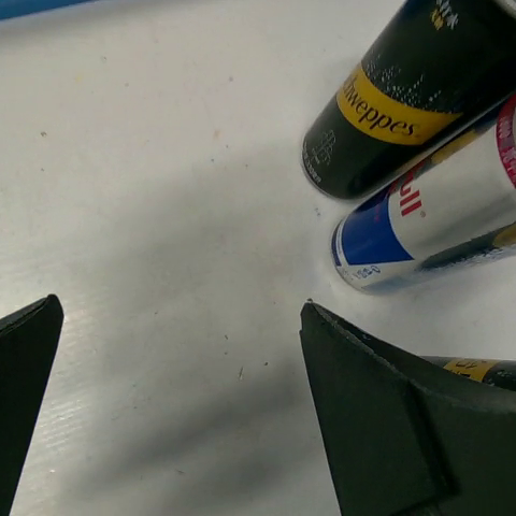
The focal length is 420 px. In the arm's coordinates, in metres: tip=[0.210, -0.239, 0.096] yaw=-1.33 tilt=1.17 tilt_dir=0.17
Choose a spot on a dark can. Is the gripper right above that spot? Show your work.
Dark can: at (449, 58)
Spot straight below the gripper: (161, 335)
Offset right in the picture ~ 0.086 m
Offset up in the picture ~ 0.082 m
Picture right, in the arm's axes = (cos(yaw), sin(yaw)) = (cos(-1.33), sin(-1.33)) = (0.238, -0.971)
Picture up, in the arm's axes = (-sin(yaw), cos(yaw)) = (0.971, 0.238)
Move = offset right * picture right + offset up * picture up = 0.086 * (0.238, -0.971) + 0.082 * (0.971, 0.238) = (0.100, -0.064) m
Target = tip + move = (0.210, -0.239) + (0.100, -0.064) = (0.310, -0.303) m
Length of the move = sqrt(0.100**2 + (-0.064)**2) = 0.119 m
Lined up (within 0.02 m)? 0.119 >= 0.02, so no
